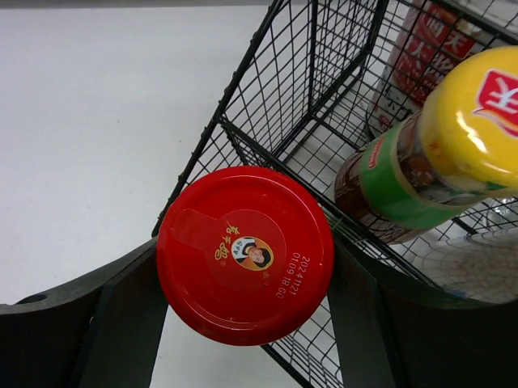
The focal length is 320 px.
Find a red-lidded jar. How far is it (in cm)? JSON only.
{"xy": [245, 246], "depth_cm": 11.4}
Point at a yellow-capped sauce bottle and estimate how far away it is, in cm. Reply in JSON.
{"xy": [448, 158], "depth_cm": 6.8}
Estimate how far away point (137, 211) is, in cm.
31.0
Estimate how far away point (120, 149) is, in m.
0.327
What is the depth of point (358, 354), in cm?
9.7
